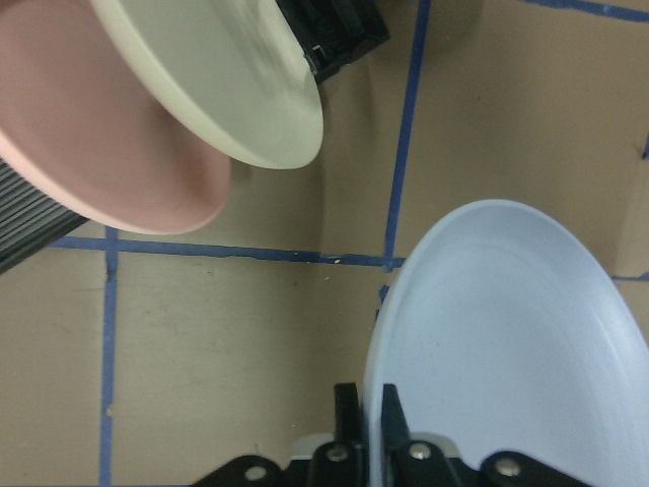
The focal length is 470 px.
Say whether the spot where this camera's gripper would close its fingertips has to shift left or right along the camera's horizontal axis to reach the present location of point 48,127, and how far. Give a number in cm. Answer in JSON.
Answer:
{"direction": "left", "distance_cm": 16.4}

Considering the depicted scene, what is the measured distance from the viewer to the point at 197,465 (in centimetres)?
44.1

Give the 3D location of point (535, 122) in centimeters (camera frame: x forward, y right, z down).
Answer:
(41.2, 18.2, -10.6)

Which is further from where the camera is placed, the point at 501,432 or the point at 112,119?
the point at 112,119

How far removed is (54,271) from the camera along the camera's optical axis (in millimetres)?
381

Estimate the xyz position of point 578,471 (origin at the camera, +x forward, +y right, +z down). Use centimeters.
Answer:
(20.5, 11.0, 10.0)

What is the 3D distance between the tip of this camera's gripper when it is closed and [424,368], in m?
0.035

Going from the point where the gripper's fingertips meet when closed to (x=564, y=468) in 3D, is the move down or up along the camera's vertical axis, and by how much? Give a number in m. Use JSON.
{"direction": "down", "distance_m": 0.040}

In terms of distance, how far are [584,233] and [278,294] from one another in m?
0.295

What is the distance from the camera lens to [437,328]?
0.618ft

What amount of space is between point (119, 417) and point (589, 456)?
0.374m

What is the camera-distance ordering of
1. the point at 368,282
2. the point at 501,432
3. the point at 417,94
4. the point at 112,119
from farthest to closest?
the point at 368,282 → the point at 417,94 → the point at 112,119 → the point at 501,432

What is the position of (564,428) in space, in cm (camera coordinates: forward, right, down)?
(20.8, 10.5, 8.3)

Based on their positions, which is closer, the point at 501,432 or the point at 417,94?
the point at 501,432

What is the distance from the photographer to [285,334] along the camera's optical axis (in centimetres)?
42.4

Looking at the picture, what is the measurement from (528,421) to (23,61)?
0.313 metres

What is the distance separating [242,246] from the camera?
1.310 feet

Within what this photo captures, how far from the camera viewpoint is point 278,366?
43.0 centimetres

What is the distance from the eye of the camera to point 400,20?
1.232 feet

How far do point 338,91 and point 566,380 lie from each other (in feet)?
0.884

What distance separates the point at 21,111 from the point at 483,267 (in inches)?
9.57

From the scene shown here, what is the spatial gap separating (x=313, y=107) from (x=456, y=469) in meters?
0.304

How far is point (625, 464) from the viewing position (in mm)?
207

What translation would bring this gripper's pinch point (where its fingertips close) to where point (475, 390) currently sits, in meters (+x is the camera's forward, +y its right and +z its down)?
(0.034, 0.049, 0.003)

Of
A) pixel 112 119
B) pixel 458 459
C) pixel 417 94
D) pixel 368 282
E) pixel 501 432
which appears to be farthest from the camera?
pixel 368 282

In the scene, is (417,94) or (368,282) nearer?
(417,94)

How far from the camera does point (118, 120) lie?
11.87 inches
